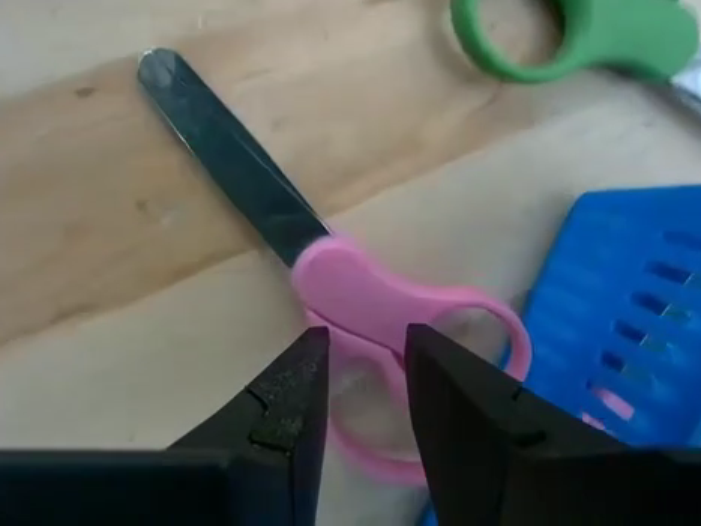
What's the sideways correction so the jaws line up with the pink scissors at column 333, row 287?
0.3 inches left
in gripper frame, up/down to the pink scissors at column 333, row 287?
0.4 inches up
